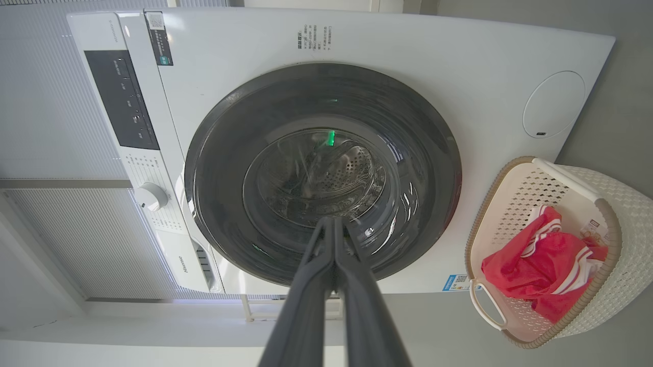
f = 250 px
Which object, point (284, 246) or point (128, 128), has more distance to the camera?
point (284, 246)

What's the camera's distance to point (153, 29)?
~31 cm

Given 60 cm, is point (421, 36) nearer the camera than that? Return a boolean.
true

